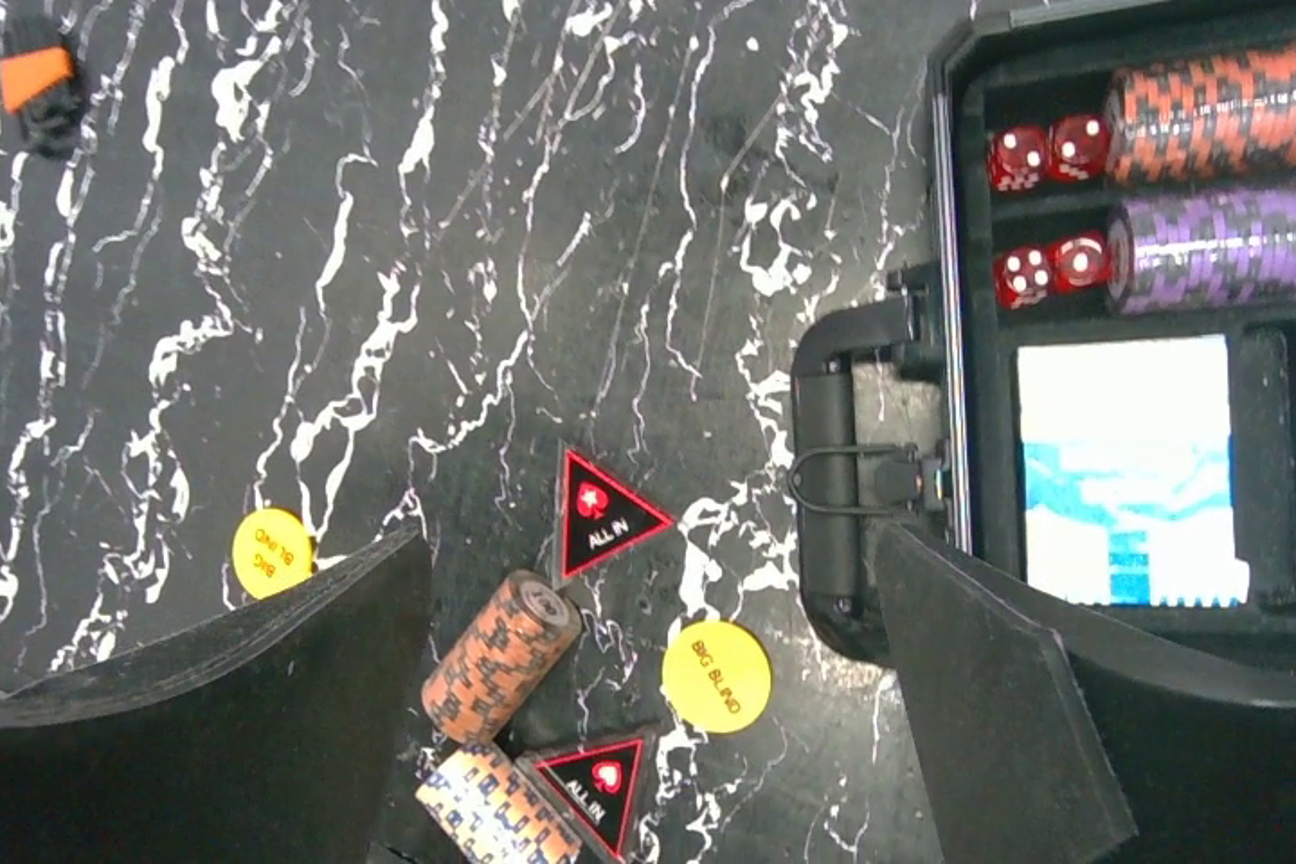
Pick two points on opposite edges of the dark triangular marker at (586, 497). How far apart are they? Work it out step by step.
Physical size ≈ 5.1 cm
Edges: (563, 454), (617, 554)
Size in the image = √((617 − 563)² + (554 − 454)²) = 114 px
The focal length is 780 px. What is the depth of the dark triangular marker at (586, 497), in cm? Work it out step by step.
Distance = focal length × physical size / size in the image = 780 × 5.1 / 114 = 34.9 cm
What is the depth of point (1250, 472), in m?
0.26
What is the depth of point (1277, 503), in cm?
27.2
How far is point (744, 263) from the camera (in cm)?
33.9
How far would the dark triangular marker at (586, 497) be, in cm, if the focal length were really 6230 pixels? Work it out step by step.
Distance = focal length × physical size / size in the image = 6230 × 5.1 / 114 = 278.7 cm
